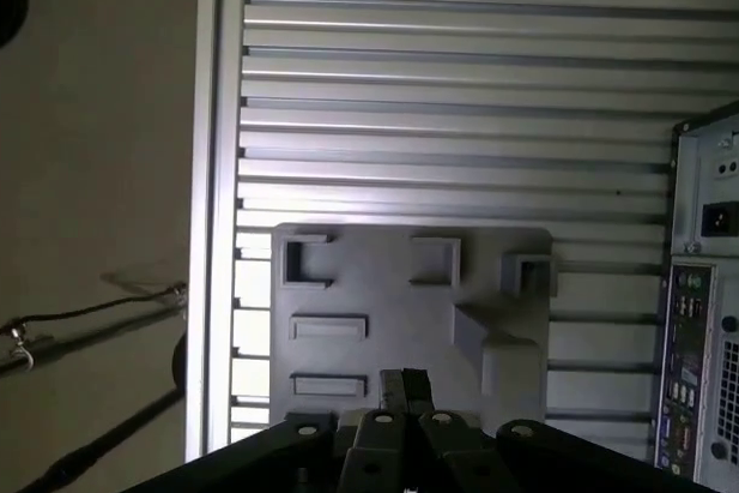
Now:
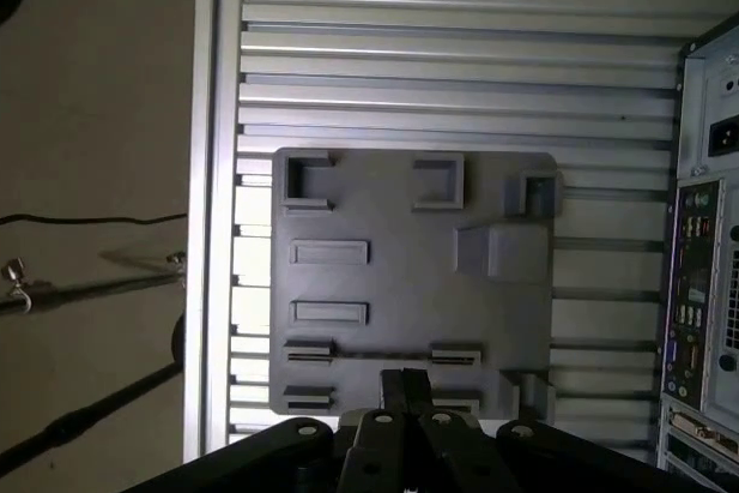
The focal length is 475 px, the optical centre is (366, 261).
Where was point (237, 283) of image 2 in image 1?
[237, 354]
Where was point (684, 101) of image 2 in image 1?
[678, 177]
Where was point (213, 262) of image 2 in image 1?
[213, 335]
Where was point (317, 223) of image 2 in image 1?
[316, 298]
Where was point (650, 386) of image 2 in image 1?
[644, 456]
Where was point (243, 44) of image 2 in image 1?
[242, 120]
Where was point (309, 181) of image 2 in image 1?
[307, 258]
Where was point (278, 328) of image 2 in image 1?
[278, 399]
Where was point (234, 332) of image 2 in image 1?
[234, 403]
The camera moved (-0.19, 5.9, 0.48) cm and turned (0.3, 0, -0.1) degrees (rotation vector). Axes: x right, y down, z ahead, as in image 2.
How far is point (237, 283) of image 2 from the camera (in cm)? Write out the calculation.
Match in image 1: (237, 354)
Lens distortion: small
Corrected for the turn = (237, 354) rotated by (-0.3, 0, 0.1) degrees = (237, 356)
Shift in y = 356 − 283 = 73 px
Pixels from centre = 356 − 261 = 95 px
Depth = (focal length × move down − pixels from centre × move ahead) ÷ shift = (475 × 5.9 − 95 × 0.48) ÷ 73 = (2802.5 − 45.6) ÷ 73 = 2756.9 ÷ 73 = 37.8 cm
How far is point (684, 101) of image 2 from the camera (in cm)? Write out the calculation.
Match in image 1: (678, 177)
Lens distortion: small
Corrected for the turn = (678, 177) rotated by (-0.3, 0, 0.1) degrees = (678, 180)
Shift in y = 180 − 101 = 79 px
Pixels from centre = 180 − 261 = -81 px
Depth = (focal length × move down − pixels from centre × move ahead) ÷ shift = (475 × 5.9 − (-81) × 0.48) ÷ 79 = (2802.5 − (-38.88)) ÷ 79 = 2841.38 ÷ 79 = 36.0 cm
